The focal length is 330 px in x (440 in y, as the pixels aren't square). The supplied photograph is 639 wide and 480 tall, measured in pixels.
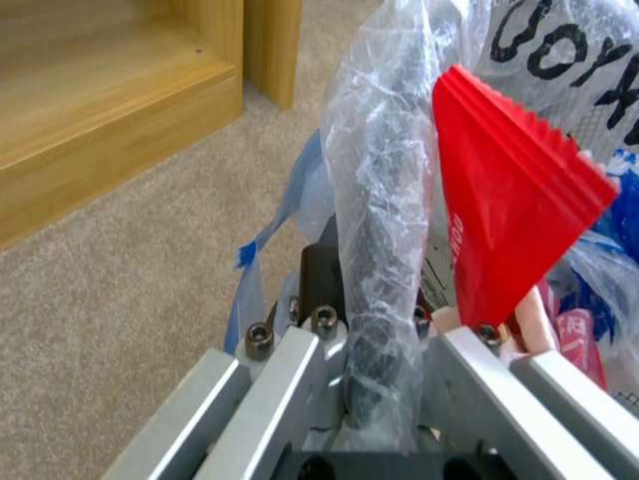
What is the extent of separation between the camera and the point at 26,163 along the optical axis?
42.7 cm

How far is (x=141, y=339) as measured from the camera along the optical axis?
1.380ft

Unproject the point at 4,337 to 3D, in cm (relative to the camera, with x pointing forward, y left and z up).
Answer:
(39.2, 38.8, -9.0)

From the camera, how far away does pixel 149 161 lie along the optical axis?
0.572m

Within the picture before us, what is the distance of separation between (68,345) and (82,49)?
405 mm

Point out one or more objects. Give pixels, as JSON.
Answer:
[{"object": "bag", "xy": [566, 47]}]

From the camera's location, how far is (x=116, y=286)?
452mm

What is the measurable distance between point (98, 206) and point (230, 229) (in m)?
0.209

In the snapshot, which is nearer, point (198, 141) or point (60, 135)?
point (60, 135)

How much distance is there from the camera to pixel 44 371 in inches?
15.01

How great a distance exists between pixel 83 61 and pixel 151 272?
1.050 ft

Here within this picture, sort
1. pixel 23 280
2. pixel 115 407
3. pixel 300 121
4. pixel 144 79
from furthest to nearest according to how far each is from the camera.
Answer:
pixel 300 121, pixel 144 79, pixel 23 280, pixel 115 407

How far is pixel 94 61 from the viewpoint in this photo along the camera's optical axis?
1.841ft

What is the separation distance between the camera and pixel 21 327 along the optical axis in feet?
1.320

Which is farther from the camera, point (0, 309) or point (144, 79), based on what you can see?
point (144, 79)

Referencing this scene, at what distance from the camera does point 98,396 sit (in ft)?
1.238

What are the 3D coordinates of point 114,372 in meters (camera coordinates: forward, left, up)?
(0.394, 0.254, -0.122)

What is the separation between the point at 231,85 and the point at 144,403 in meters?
0.458
